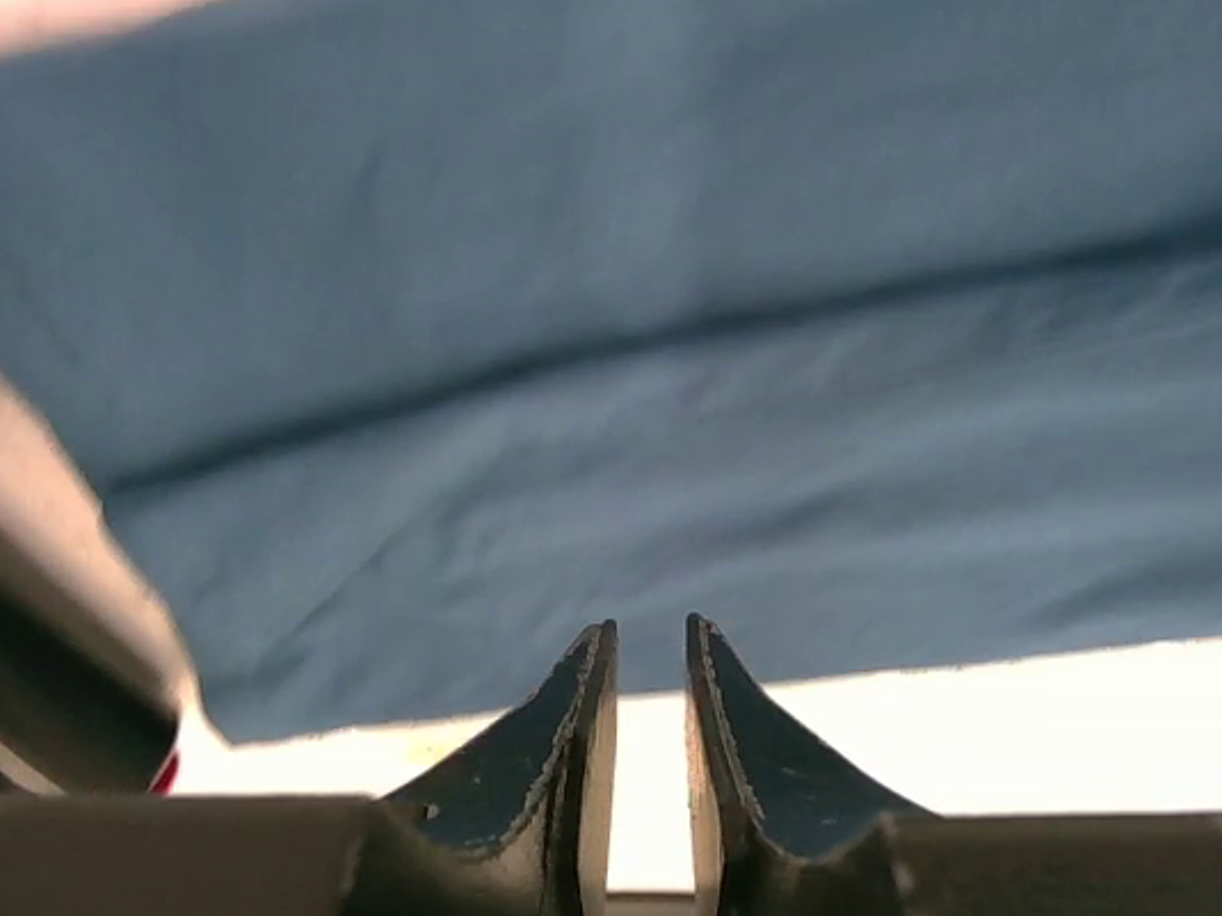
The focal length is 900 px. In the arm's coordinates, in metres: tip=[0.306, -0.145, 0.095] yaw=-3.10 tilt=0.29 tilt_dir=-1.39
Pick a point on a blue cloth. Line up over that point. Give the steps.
Blue cloth: at (885, 323)
Going straight down, the gripper lands at: (664, 412)
Error right in the picture ≈ 0.050 m
Error up in the picture ≈ 0.024 m
Picture right, in the arm's axes = (cos(yaw), sin(yaw)) = (cos(-3.10), sin(-3.10)) = (-0.999, -0.042)
Picture up, in the arm's axes = (-sin(yaw), cos(yaw)) = (0.042, -0.999)
Move = error right × picture right + error up × picture up = 0.050 × (-0.999, -0.042) + 0.024 × (0.042, -0.999) = (-0.049, -0.026) m
New position = tip + move = (0.306, -0.145) + (-0.049, -0.026) = (0.257, -0.171) m
Length of the move = √((-0.049)² + (-0.026)²) = 0.055 m
Lined up before the move (within 0.02 m)? 0.055 ≥ 0.02, so no
